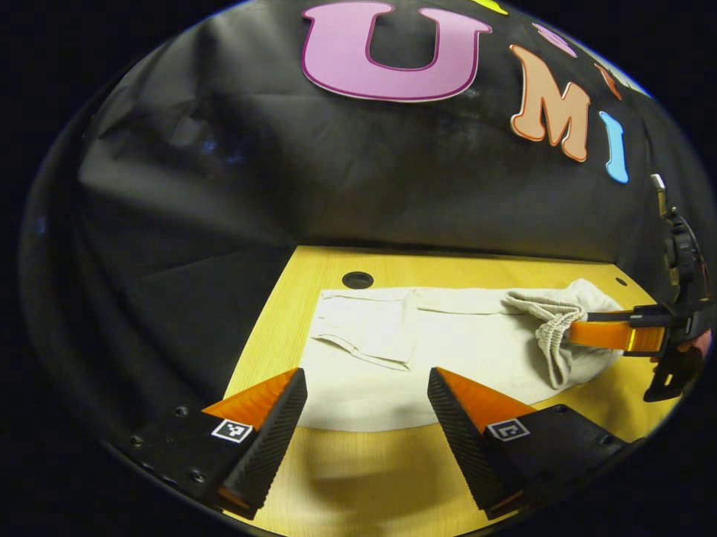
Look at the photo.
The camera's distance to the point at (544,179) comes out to 35.7 centimeters.
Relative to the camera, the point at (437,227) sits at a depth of 45.6 centimeters.
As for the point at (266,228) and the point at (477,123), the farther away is the point at (266,228).
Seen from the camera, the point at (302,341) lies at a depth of 28.1 centimeters.
